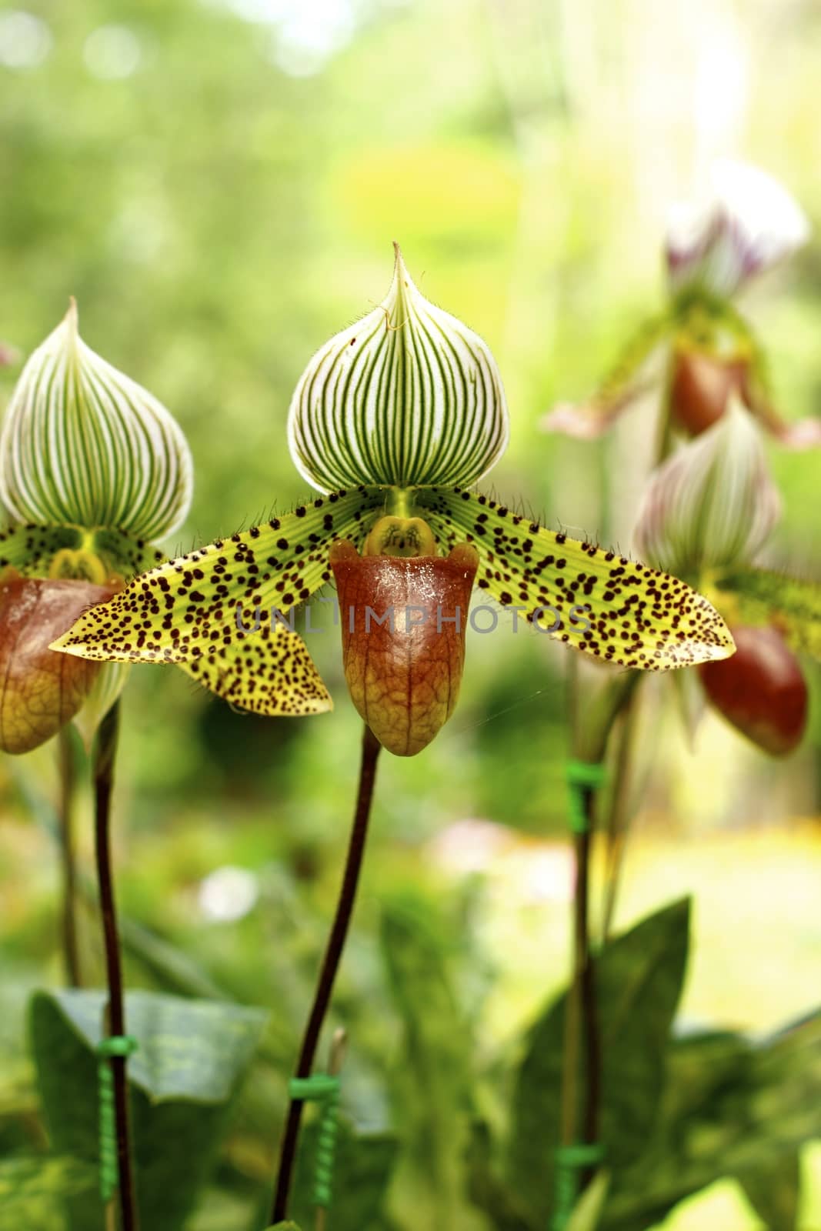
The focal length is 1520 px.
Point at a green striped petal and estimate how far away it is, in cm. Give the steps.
Location: (229, 606)
Edge pixels: (51, 648), (384, 505)
Size in the image = sqrt((384 - 51)**2 + (648 - 505)**2) = 362 px
True size ~ 5.9 cm
Depth = focal length * true size / size in the image = 1520 * 5.9 / 362 = 24.8 cm
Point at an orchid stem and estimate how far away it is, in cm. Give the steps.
Location: (326, 966)
Edge pixels: (275, 1222), (375, 738)
Size in the image = sqrt((375 - 275)**2 + (1222 - 738)**2) = 494 px
True size ~ 8.0 cm
Depth = focal length * true size / size in the image = 1520 * 8.0 / 494 = 24.6 cm
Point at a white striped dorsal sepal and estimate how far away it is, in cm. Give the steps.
Location: (399, 400)
Edge pixels: (288, 442), (495, 361)
Size in the image = sqrt((495 - 288)**2 + (442 - 361)**2) = 222 px
True size ~ 3.4 cm
Depth = focal length * true size / size in the image = 1520 * 3.4 / 222 = 23.3 cm
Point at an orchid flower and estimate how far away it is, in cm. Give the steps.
Location: (394, 548)
Edge pixels: (55, 642), (689, 588)
Size in the image = sqrt((689 - 55)**2 + (642 - 588)**2) = 636 px
True size ~ 10.1 cm
Depth = focal length * true size / size in the image = 1520 * 10.1 / 636 = 24.1 cm
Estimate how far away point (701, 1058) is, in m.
0.34
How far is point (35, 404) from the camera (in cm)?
25.1
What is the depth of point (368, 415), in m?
0.24
